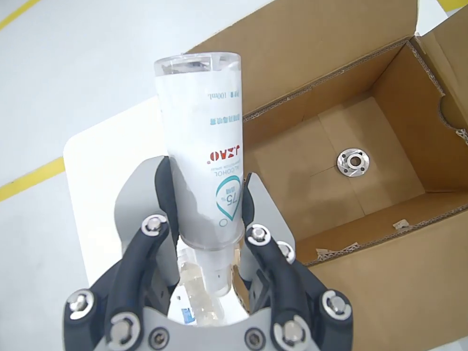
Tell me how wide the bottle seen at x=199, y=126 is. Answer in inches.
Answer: 1.4 in
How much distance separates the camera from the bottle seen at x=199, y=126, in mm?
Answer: 97 mm
